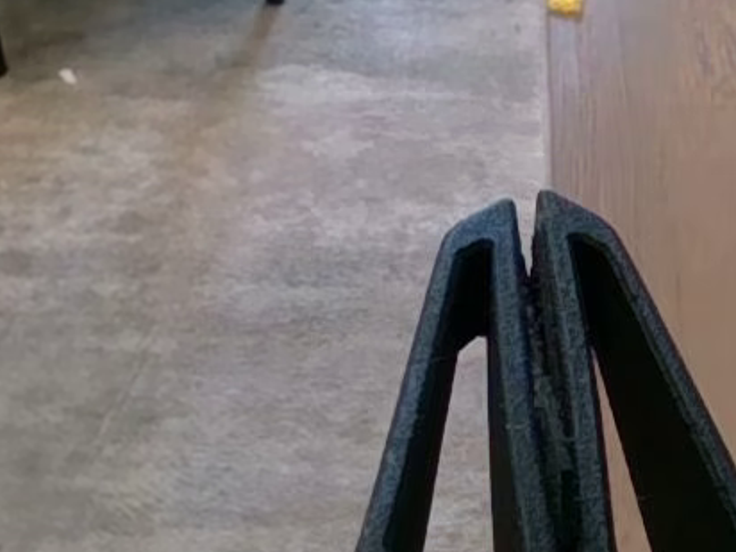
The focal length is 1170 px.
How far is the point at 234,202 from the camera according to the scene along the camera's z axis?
1.42m

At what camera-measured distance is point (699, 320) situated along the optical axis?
126.0cm

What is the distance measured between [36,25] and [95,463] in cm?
75.3

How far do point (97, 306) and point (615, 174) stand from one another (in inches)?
25.23

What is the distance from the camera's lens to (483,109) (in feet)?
4.95

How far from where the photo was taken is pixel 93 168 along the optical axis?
1.47 meters

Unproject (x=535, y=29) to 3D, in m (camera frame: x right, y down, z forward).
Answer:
(0.234, -0.342, 1.609)

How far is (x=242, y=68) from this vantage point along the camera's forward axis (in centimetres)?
158.6

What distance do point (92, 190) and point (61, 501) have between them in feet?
1.44

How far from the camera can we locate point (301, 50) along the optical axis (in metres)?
1.60

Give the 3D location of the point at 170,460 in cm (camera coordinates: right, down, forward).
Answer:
(-20.0, 18.9, 118.2)

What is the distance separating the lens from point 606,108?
1502 millimetres

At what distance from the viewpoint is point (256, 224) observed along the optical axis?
4.571 feet

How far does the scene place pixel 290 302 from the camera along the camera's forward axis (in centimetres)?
131.1

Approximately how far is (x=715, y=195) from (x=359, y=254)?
0.44 meters

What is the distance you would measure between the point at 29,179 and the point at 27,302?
0.668 feet

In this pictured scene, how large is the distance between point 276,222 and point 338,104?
8.75 inches

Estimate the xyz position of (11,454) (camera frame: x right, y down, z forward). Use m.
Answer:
(-0.365, 0.185, 1.198)
